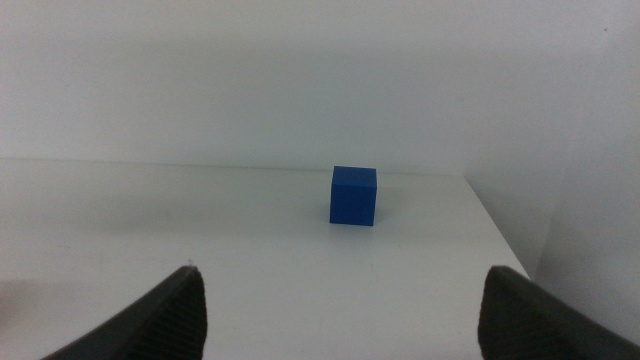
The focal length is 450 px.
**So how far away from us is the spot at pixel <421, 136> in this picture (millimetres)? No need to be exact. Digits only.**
632

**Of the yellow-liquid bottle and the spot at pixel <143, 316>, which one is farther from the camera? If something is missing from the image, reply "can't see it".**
can't see it

